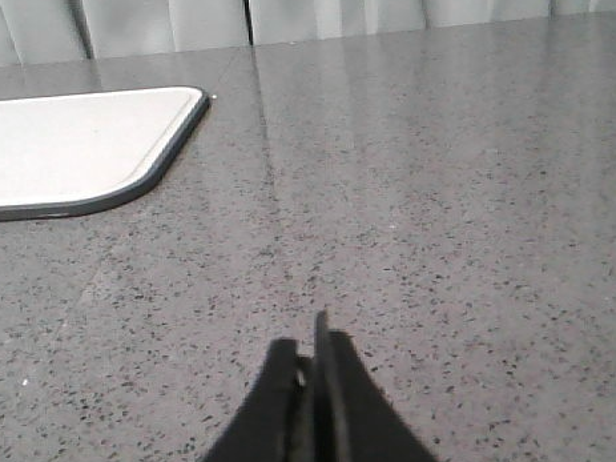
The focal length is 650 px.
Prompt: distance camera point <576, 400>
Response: 219 millimeters

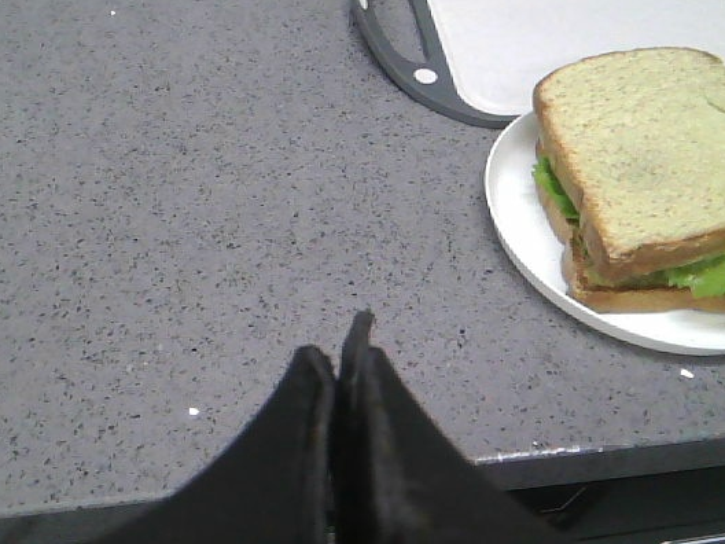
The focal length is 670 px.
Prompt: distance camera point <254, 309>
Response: 328 millimeters

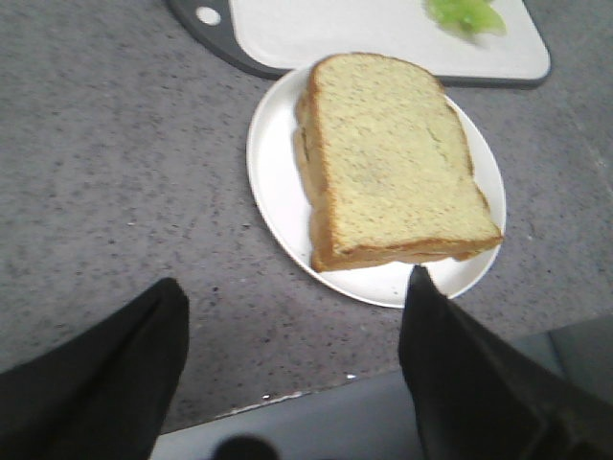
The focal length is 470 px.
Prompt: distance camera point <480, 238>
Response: 276 millimeters

